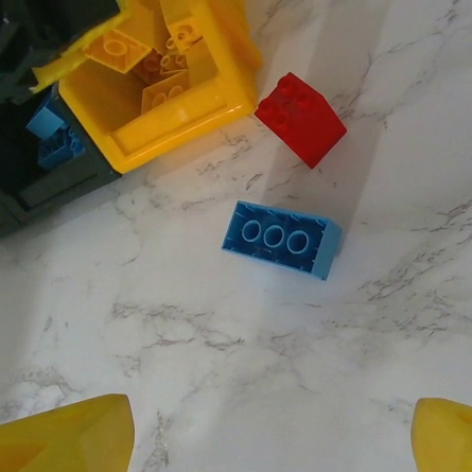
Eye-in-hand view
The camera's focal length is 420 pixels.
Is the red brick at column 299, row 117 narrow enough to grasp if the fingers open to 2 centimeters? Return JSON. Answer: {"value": false}
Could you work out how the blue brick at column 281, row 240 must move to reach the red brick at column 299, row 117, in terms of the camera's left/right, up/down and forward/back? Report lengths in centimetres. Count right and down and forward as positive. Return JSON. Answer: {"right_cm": 1.0, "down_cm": -6.6, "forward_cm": -0.7}
